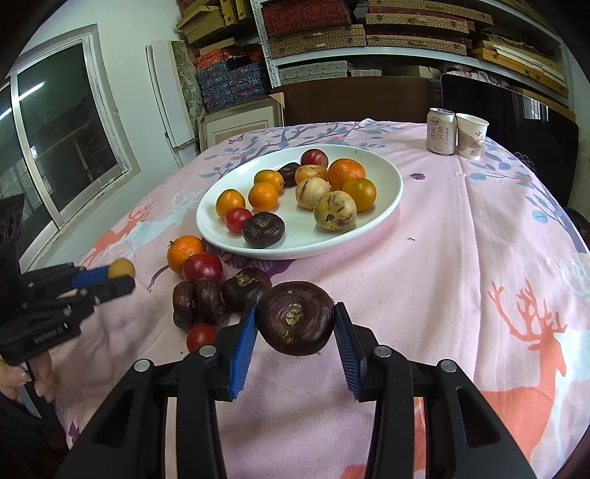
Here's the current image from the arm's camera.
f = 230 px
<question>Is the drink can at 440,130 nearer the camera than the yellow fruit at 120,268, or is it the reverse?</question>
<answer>The yellow fruit sits closer.</answer>
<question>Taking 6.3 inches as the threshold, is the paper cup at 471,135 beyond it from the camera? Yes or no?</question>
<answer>Yes</answer>
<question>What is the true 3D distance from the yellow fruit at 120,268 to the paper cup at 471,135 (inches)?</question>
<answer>My estimate is 21.9 inches.</answer>
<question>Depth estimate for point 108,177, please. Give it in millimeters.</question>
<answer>About 959 millimeters from the camera.</answer>
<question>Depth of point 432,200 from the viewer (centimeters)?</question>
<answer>It's about 24.9 centimeters away.</answer>
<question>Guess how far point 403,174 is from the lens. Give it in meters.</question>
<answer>0.312 meters.</answer>
